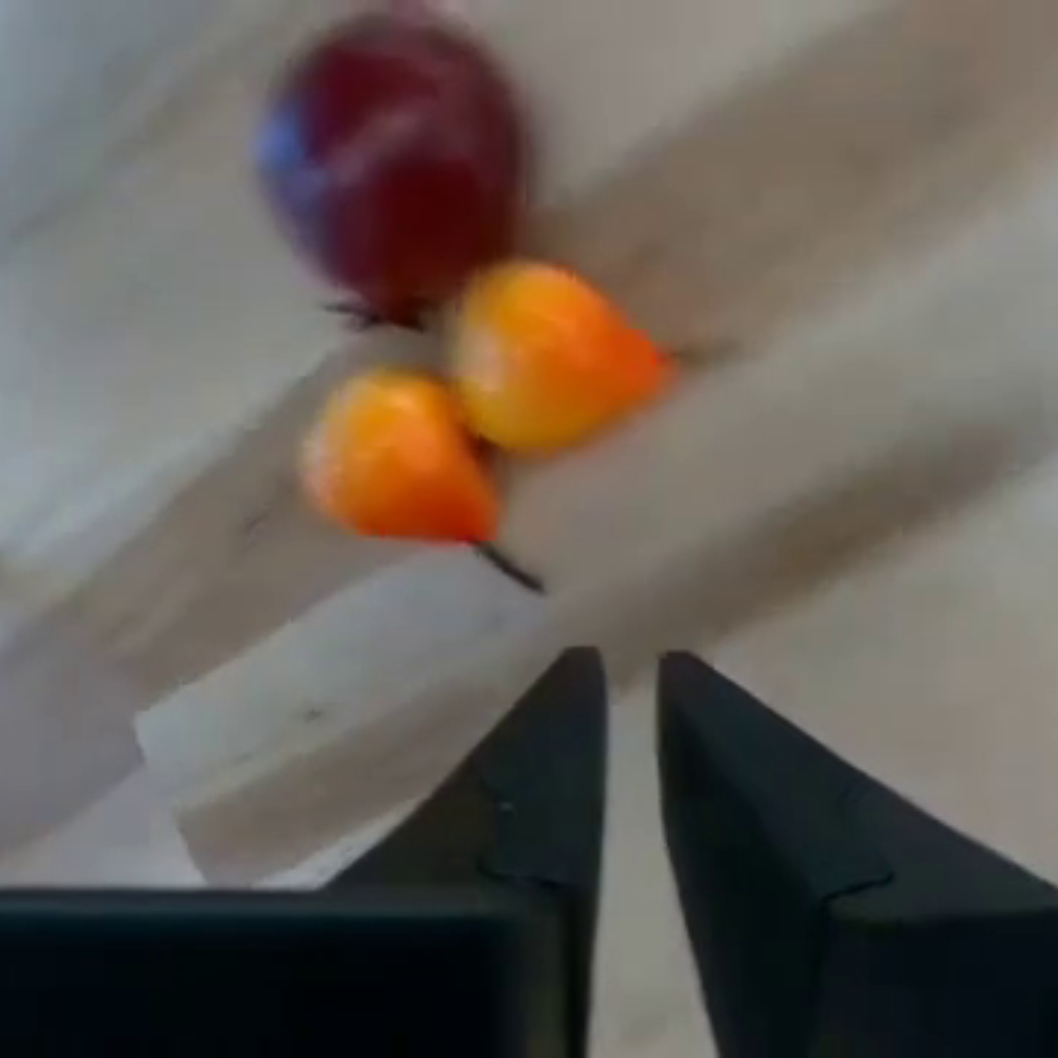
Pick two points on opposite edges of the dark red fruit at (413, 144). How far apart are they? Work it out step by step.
Physical size ≈ 4.6 cm
Edges: (288, 237), (505, 77)
Size in the image = √((505 - 288)² + (237 - 77)²) = 270 px
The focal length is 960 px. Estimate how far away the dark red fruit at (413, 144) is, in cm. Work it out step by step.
Distance = focal length · physical size / size in the image = 960 · 4.6 / 270 = 16.4 cm
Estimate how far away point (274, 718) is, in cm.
20.0
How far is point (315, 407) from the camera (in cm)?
19.7
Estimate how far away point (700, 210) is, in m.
0.18
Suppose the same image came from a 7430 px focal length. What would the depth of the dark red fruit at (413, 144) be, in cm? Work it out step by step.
Distance = focal length · physical size / size in the image = 7430 · 4.6 / 270 = 126.6 cm
